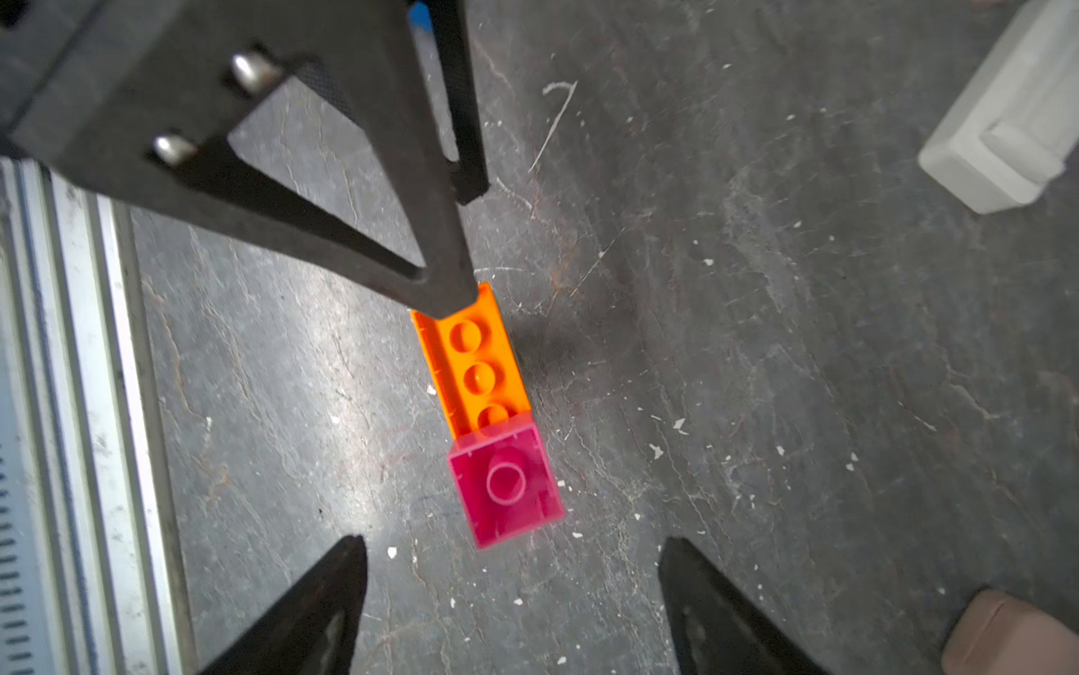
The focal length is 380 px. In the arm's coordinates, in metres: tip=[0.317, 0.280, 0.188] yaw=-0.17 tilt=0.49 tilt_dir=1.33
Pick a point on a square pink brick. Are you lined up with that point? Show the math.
Square pink brick: at (506, 487)
Spot straight below the gripper: (519, 499)
Gap right in the image ≈ -0.005 m
Gap up in the image ≈ 0.004 m
Image right, in the arm's axes = (cos(yaw), sin(yaw)) = (cos(-0.17), sin(-0.17)) = (0.986, -0.169)
Image up, in the arm's axes = (-sin(yaw), cos(yaw)) = (0.169, 0.986)
Move = gap right * image right + gap up * image up = -0.005 * (0.986, -0.169) + 0.004 * (0.169, 0.986) = (-0.004, 0.005) m
Goal = tip + move = (0.317, 0.280) + (-0.004, 0.005) = (0.313, 0.285) m
Length of the move = sqrt((-0.004)^2 + 0.005^2) = 0.006 m
Lined up (within 0.02 m)? 0.006 < 0.02, so yes
